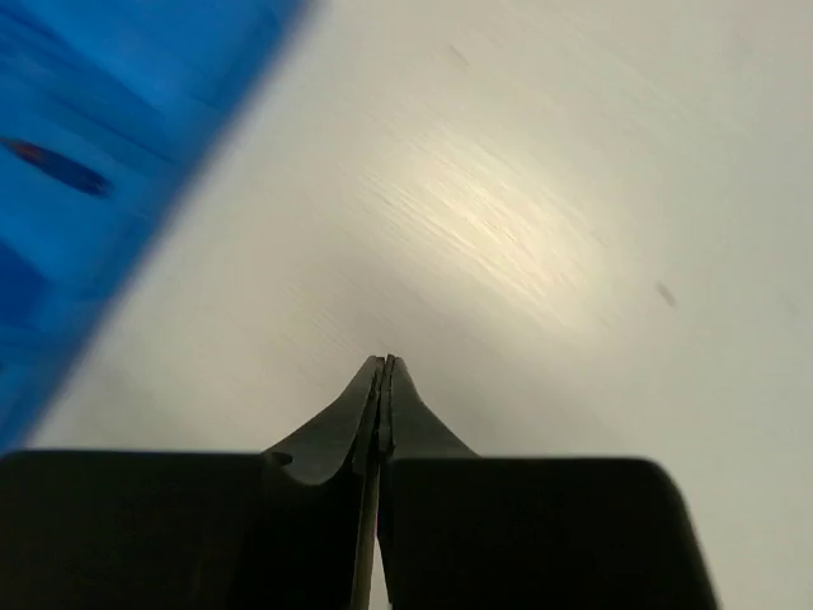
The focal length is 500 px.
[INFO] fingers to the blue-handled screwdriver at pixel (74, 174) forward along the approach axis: 0.234 m
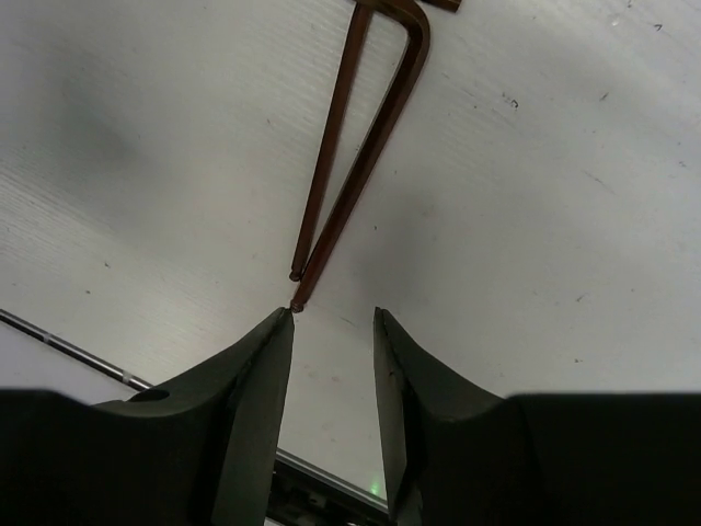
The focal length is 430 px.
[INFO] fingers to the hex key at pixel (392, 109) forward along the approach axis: 0.072 m
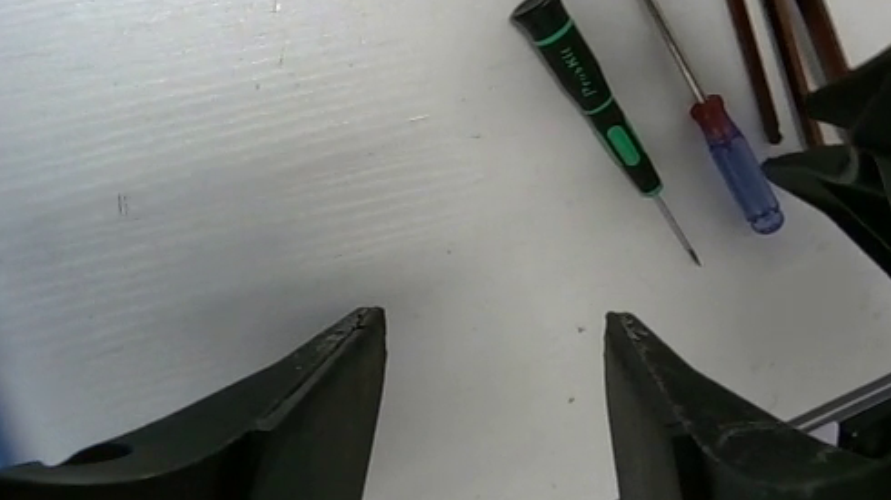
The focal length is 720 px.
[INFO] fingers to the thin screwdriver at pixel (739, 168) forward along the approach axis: 0.147 m
